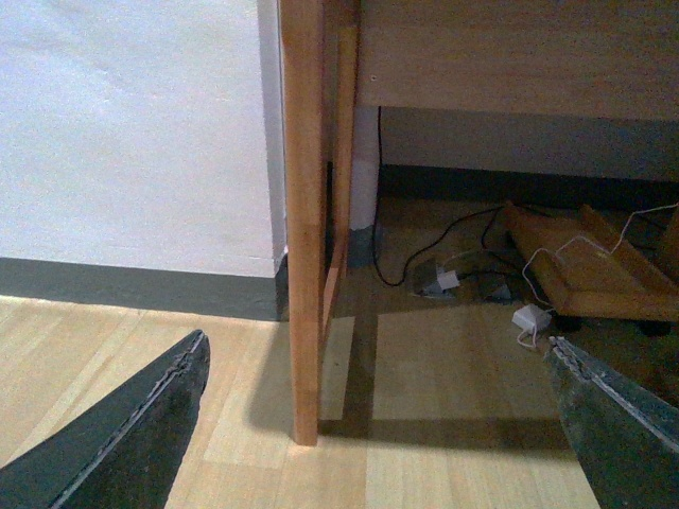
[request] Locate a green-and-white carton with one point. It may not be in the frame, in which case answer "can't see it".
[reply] can't see it
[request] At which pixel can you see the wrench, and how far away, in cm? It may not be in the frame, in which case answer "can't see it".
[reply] can't see it
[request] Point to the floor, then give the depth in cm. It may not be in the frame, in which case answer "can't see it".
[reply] column 116, row 349, 82.4 cm
